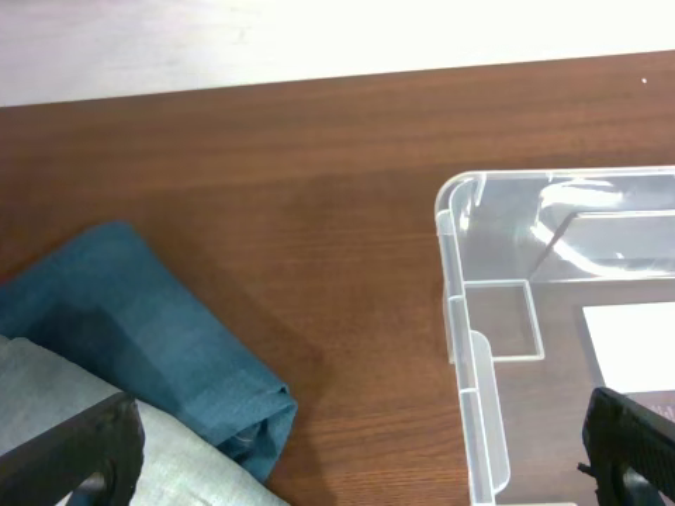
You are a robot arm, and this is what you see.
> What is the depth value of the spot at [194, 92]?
56.0 centimeters
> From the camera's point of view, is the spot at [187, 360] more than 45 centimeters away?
nope
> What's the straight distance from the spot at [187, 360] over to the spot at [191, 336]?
1.9 centimeters
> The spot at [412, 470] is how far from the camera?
32.7 centimeters
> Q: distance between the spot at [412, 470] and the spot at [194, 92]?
47.8 centimeters
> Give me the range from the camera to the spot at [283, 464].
33.9 centimeters
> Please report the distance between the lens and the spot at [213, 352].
33.7 centimeters
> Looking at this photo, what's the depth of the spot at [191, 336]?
34.4 centimeters
